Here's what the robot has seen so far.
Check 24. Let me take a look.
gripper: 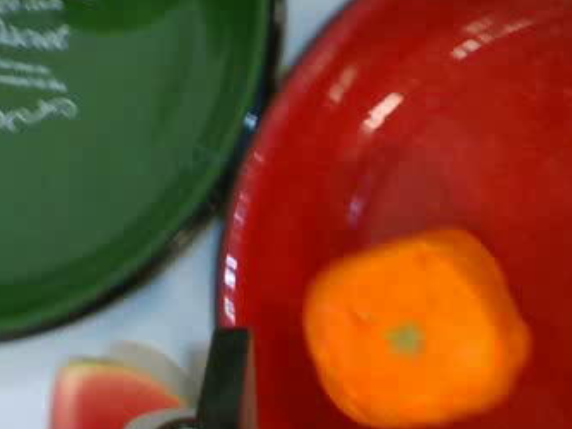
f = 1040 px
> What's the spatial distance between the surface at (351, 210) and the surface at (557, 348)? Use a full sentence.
Going straight from the surface at (351, 210) to the surface at (557, 348) covers 0.078 meters.
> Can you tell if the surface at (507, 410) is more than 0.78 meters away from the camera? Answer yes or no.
no
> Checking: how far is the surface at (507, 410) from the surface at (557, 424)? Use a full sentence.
The 3D distance between the surface at (507, 410) and the surface at (557, 424) comes to 0.015 meters.
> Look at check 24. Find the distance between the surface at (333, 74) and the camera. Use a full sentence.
The range from the camera to the surface at (333, 74) is 0.314 meters.
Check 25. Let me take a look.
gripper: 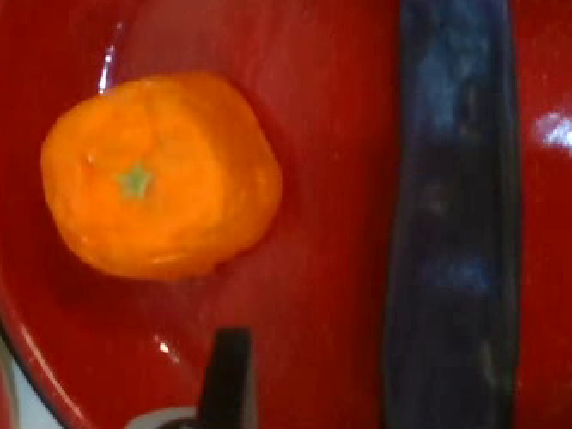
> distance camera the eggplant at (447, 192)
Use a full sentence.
Measured from the camera, the eggplant at (447, 192) is 0.273 meters away.
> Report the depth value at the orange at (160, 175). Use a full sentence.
The camera is separated from the orange at (160, 175) by 0.278 meters.
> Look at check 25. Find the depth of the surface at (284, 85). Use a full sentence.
Relative to the camera, the surface at (284, 85) sits at a depth of 0.318 meters.
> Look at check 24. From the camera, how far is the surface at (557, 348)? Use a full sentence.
The surface at (557, 348) appears at a camera distance of 0.325 meters.
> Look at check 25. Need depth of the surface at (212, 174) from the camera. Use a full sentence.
The depth of the surface at (212, 174) is 0.277 meters.
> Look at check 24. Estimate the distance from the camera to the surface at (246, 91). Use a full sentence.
The surface at (246, 91) sits 0.322 meters from the camera.
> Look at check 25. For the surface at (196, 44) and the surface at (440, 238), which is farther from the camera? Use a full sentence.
Comparing the surface at (440, 238) and the surface at (196, 44), the more distant object is the surface at (196, 44).
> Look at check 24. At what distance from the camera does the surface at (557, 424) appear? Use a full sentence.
The camera sees the surface at (557, 424) at a depth of 0.324 meters.
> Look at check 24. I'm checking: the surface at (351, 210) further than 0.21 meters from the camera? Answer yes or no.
yes
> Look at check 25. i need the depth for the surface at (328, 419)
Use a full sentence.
The range from the camera to the surface at (328, 419) is 0.319 meters.
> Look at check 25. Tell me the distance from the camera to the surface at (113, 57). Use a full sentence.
The camera depth at the surface at (113, 57) is 0.327 meters.
